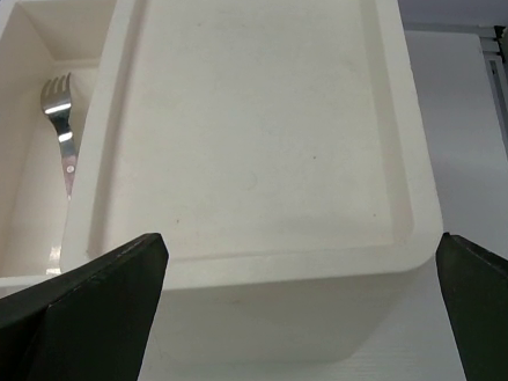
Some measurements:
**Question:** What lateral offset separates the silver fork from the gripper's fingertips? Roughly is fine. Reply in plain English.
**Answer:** Seen from the wrist camera, the silver fork is offset from the fingertips by 198 millimetres to the left.

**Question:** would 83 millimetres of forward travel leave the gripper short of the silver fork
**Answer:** yes

